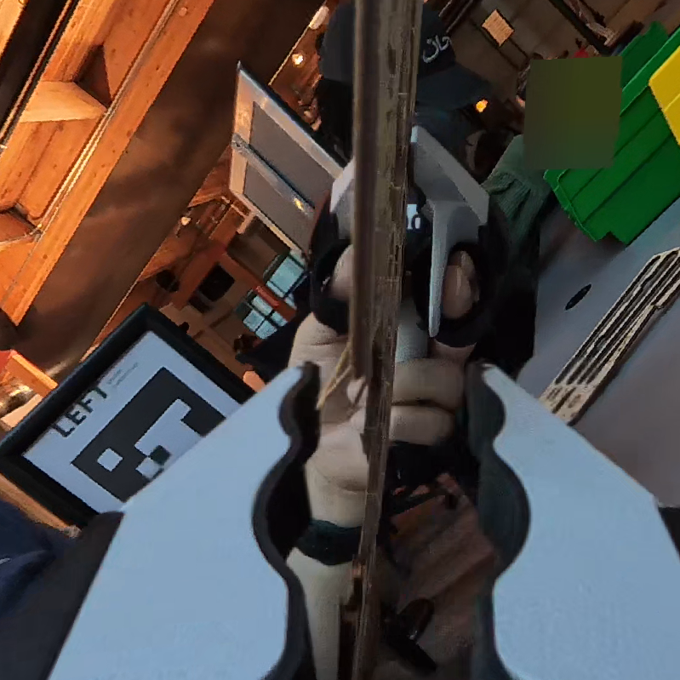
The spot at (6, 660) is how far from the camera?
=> 7.2 centimetres.
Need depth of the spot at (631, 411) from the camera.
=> 38.4 centimetres.
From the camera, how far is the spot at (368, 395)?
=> 14.1 centimetres.
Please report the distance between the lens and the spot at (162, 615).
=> 7.7 centimetres.
